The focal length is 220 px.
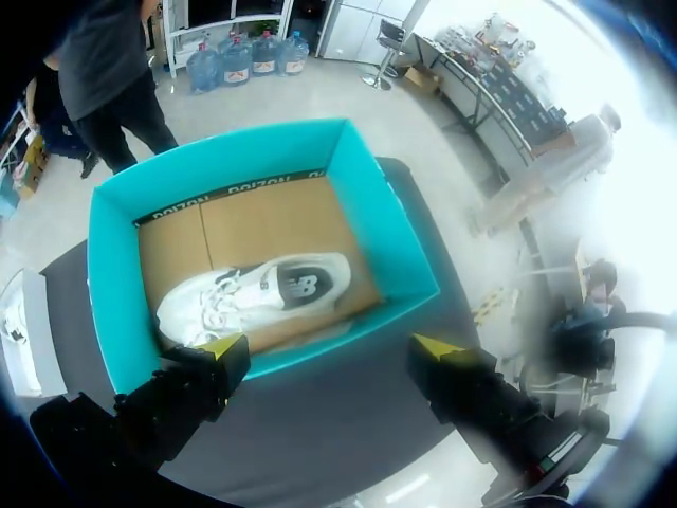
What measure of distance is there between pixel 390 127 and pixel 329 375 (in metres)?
2.031

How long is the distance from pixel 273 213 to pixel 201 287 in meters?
0.184

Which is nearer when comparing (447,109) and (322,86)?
(322,86)

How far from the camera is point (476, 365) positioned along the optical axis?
62 mm

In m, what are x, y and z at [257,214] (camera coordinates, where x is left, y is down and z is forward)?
(0.131, -0.074, 0.376)

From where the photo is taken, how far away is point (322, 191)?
0.418 meters

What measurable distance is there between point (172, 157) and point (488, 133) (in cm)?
305.2

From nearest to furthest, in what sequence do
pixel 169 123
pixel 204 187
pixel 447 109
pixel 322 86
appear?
pixel 204 187 < pixel 169 123 < pixel 322 86 < pixel 447 109

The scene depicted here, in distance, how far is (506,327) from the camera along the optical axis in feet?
4.811

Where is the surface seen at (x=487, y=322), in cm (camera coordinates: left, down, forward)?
(-125.0, 52.9, 142.0)

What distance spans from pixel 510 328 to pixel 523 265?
2.567 feet

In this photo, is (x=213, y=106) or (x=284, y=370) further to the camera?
(x=213, y=106)

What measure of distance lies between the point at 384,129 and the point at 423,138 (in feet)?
1.463

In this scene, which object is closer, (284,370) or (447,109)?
(284,370)

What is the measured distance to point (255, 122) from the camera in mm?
1405

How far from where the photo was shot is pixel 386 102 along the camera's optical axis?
6.110ft

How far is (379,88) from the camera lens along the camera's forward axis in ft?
6.290

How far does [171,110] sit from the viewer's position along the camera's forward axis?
4.120ft

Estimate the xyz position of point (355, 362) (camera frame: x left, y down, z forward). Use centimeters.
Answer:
(-4.2, 18.2, 35.1)

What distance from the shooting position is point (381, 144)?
1.629 metres

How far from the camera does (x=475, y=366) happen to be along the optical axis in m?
0.061

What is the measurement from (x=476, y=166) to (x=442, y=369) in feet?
8.735

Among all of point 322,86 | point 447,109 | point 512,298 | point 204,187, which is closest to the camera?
point 204,187
